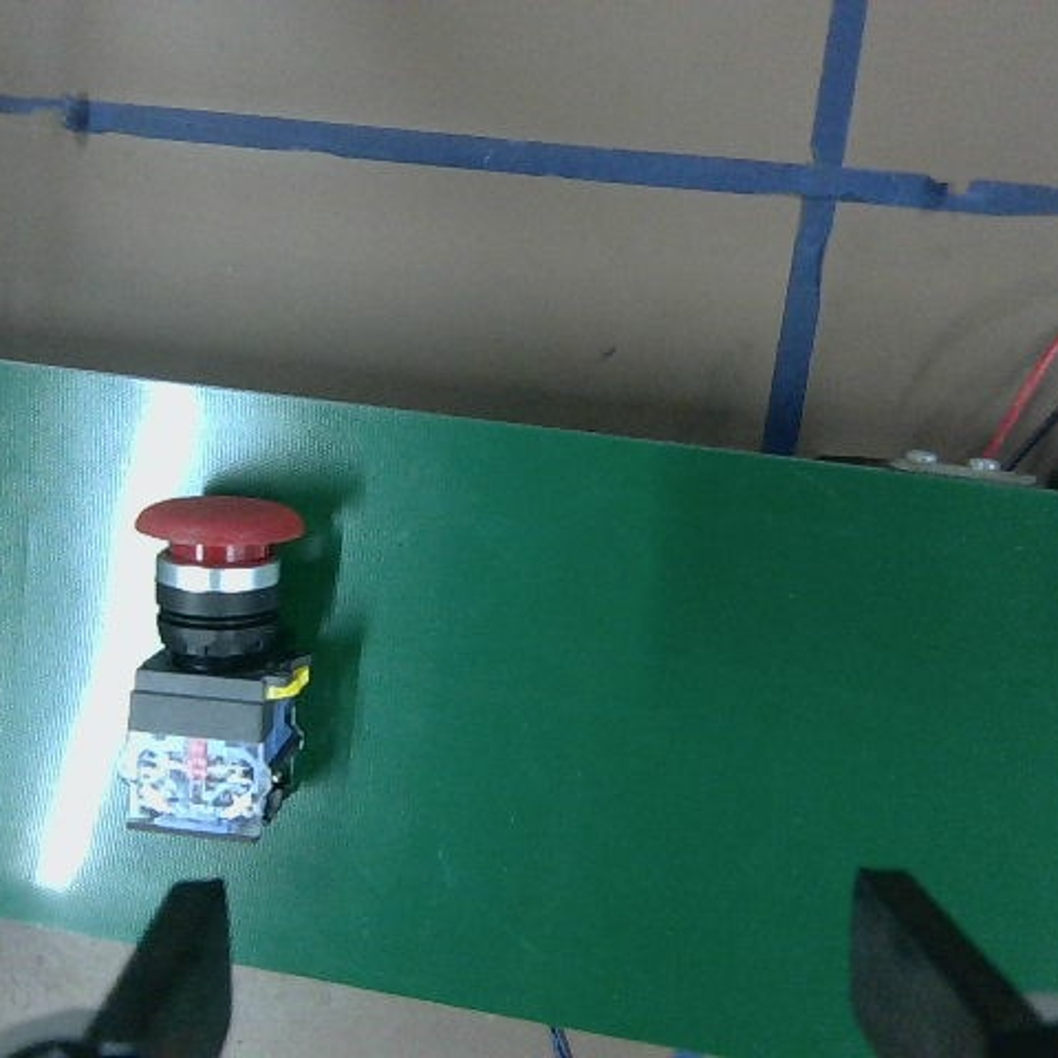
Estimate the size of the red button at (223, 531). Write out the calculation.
True size: about 3.8 cm
Endpoints: (139, 531), (303, 531)
Size in the image = 303 - 139 = 164 px
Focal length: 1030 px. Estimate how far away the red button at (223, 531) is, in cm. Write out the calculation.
Distance from the camera = focal length * true size / size in the image = 1030 * 3.8 / 164 = 23.9 cm
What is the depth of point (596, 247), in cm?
31.5
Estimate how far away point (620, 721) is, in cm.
25.5
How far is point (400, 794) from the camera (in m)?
0.26
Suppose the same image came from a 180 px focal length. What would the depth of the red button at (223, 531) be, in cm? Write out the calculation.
Distance from the camera = focal length * true size / size in the image = 180 * 3.8 / 164 = 4.2 cm
